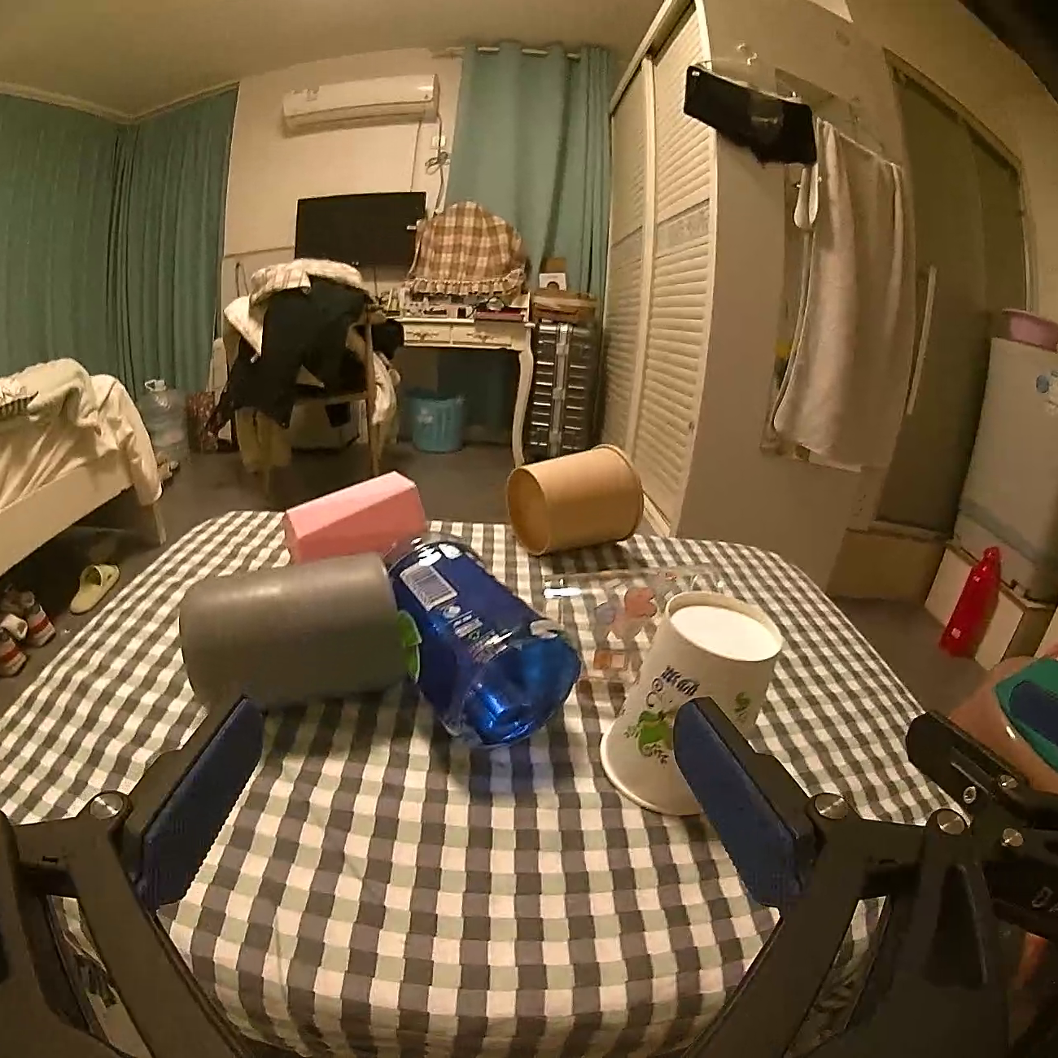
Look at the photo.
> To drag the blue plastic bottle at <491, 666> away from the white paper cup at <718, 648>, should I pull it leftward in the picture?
Yes
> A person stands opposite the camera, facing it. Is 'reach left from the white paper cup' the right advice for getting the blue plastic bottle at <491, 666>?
No
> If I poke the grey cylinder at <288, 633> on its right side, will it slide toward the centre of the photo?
No
